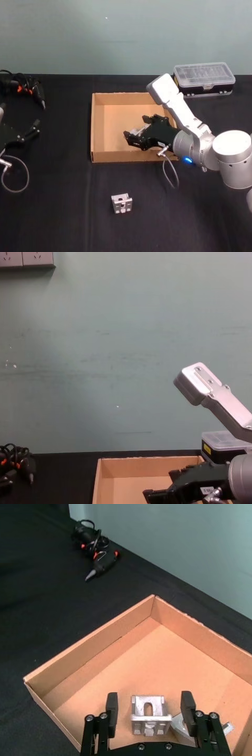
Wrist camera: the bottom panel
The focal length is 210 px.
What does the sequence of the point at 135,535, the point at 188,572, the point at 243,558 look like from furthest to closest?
the point at 135,535, the point at 188,572, the point at 243,558

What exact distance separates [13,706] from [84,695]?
0.071 meters

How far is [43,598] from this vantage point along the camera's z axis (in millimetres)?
329

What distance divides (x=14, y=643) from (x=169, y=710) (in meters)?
0.205

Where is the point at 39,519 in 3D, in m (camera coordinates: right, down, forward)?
(-0.220, -0.282, 0.532)

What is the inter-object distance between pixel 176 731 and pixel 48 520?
0.566 m

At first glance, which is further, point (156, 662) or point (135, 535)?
point (135, 535)

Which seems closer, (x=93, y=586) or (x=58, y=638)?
(x=58, y=638)

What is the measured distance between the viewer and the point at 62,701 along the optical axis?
22.0 cm

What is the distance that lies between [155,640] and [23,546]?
34.3 centimetres

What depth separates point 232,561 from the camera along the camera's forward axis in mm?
581

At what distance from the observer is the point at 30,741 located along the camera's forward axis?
0.192m

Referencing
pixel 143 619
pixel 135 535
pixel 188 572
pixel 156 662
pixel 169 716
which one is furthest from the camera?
pixel 135 535

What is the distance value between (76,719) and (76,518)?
94.5 centimetres

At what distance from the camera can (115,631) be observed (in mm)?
269

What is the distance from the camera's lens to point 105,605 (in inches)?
13.22

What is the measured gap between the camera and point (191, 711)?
141 millimetres

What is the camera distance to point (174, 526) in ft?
2.162

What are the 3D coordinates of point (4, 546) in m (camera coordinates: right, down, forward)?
(-0.242, -0.166, 0.418)

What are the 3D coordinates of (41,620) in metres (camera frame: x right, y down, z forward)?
(-0.119, -0.013, 0.295)

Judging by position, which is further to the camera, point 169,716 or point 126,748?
point 169,716

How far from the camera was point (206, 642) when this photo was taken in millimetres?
277
